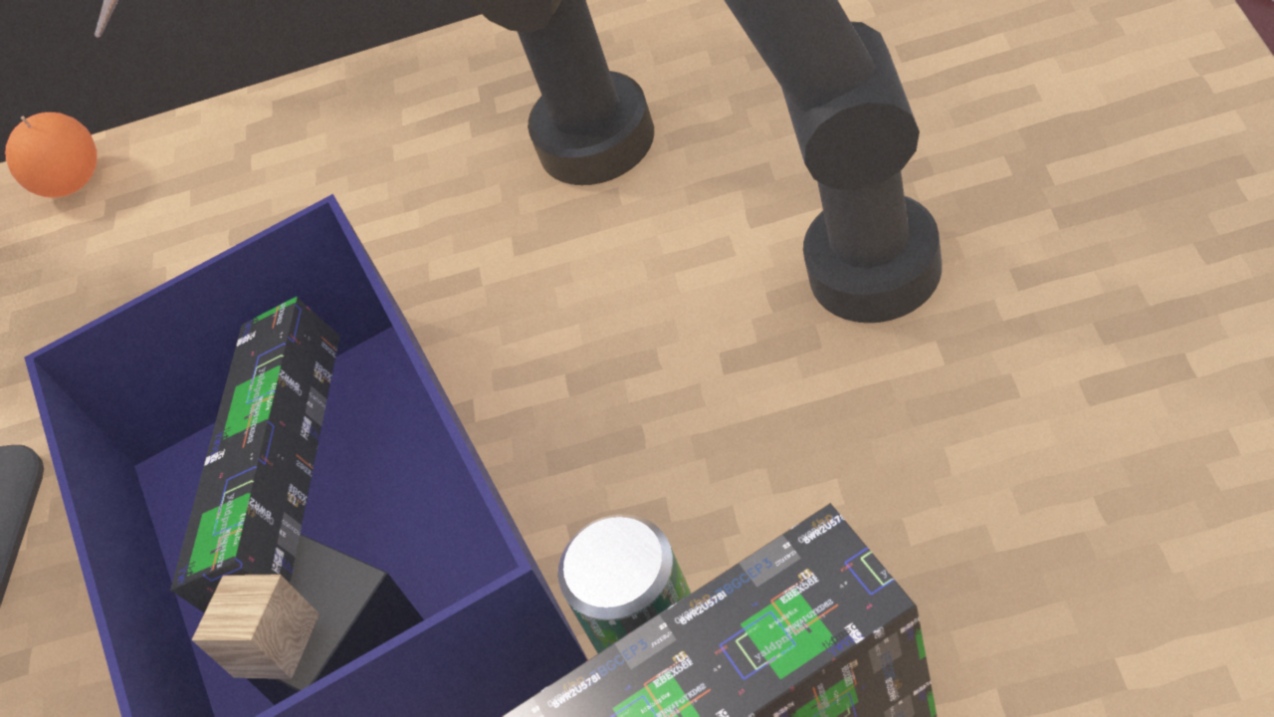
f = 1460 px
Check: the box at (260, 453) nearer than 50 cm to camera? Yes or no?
no

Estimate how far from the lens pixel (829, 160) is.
about 76 cm

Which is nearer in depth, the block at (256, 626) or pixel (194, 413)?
the block at (256, 626)

